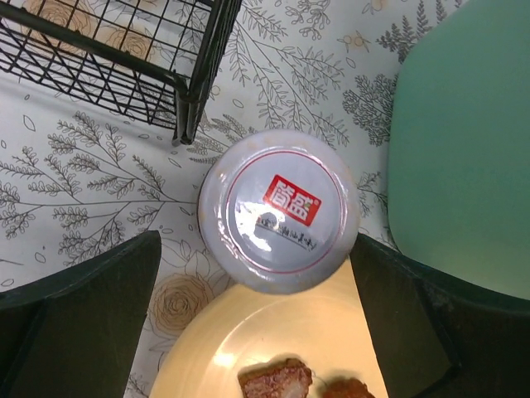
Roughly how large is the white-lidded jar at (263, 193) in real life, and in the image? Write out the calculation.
Physical span ≈ 5.9 cm
Opposite edges: (225, 152), (335, 270)
Span in the image = sqrt((335 - 225)^2 + (270 - 152)^2) = 161 px
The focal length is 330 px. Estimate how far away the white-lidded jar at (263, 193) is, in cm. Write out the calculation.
Depth = focal length * physical span / span in the image = 330 * 5.9 / 161 = 12.1 cm
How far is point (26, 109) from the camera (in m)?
0.182
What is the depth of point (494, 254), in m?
0.151
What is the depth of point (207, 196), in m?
0.112
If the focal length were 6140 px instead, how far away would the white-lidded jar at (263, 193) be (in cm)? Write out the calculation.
Depth = focal length * physical span / span in the image = 6140 * 5.9 / 161 = 225.0 cm
